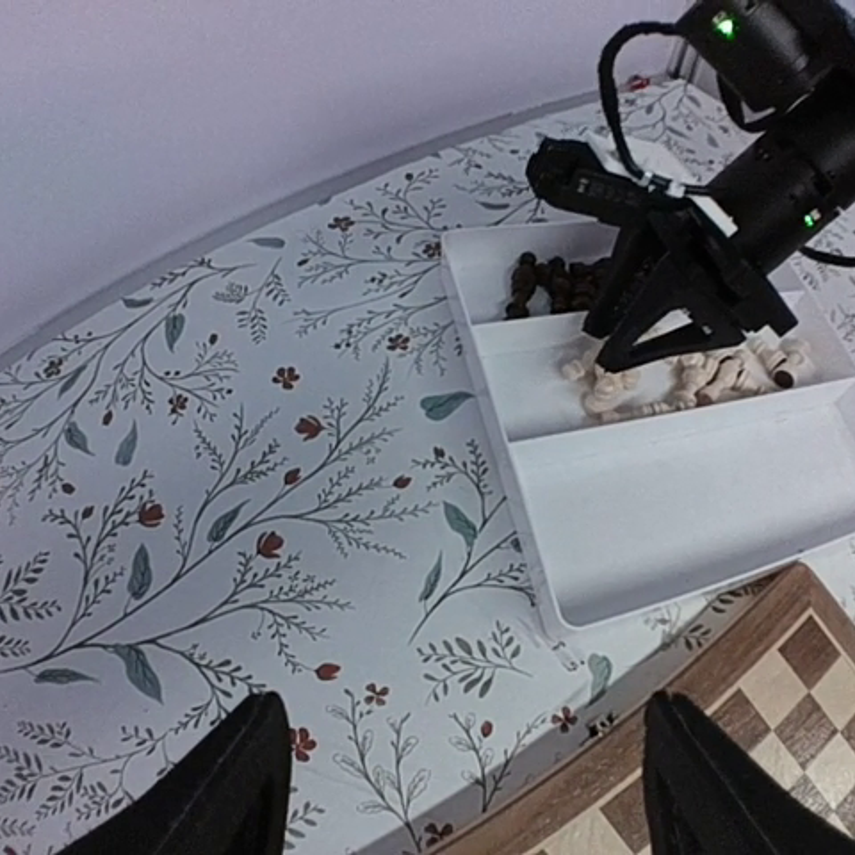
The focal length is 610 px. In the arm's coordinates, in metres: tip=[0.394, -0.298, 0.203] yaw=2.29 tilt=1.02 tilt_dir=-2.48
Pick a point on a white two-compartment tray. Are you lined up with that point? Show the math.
White two-compartment tray: pixel (645, 512)
Where the gripper would land if lowered vertically: (430, 752)
Offset right in the image ≈ 0.119 m
Offset up in the image ≈ 0.128 m
Image right, in the arm's axes = (cos(yaw), sin(yaw)) = (cos(2.29), sin(2.29)) = (-0.659, 0.752)
Image up, in the arm's axes = (-sin(yaw), cos(yaw)) = (-0.752, -0.659)
Move = offset right · image right + offset up · image up = 0.119 · (-0.659, 0.752) + 0.128 · (-0.752, -0.659) = (-0.175, 0.005) m
Goal = tip + move = (0.394, -0.298) + (-0.175, 0.005) = (0.219, -0.293) m
Distance to move = √((-0.175)² + 0.005²) = 0.175 m
Lined up (within 0.02 m)? 0.175 ≥ 0.02, so no
